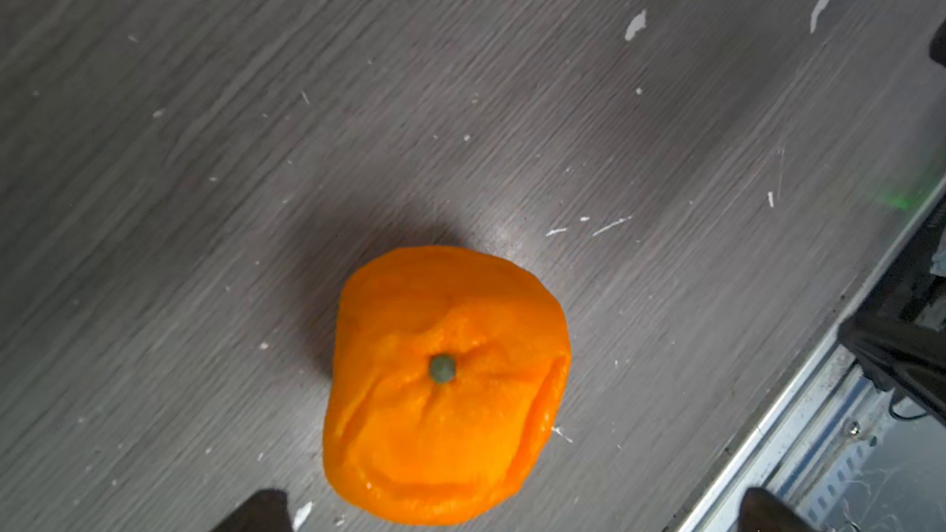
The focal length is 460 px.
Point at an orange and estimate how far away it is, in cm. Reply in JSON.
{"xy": [455, 351], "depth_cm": 11.0}
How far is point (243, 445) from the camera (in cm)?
15.0
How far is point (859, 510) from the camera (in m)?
0.35
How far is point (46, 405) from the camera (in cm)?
12.5
